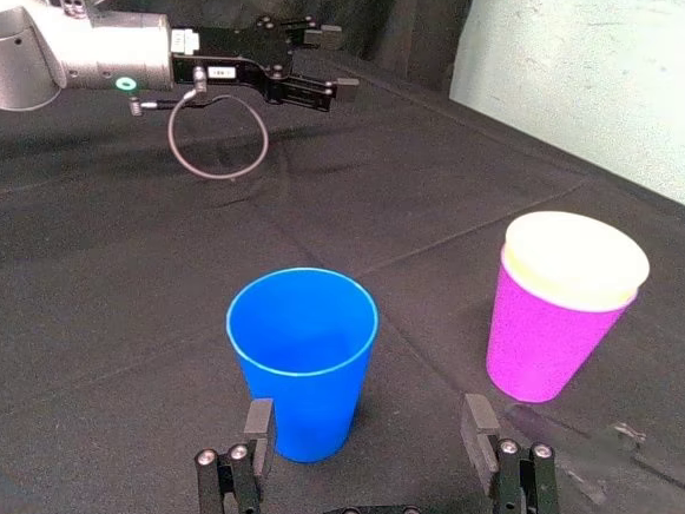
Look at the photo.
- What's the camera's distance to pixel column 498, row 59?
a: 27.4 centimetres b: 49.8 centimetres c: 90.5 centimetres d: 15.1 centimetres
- c
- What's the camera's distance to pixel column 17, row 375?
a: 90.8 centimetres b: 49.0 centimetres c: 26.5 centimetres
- c
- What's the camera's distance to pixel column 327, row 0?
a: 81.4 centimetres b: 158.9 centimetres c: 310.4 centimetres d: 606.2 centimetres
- a
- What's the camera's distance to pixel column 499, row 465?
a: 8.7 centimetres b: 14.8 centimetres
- b
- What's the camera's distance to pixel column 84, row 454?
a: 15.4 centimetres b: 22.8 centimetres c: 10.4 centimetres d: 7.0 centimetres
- b
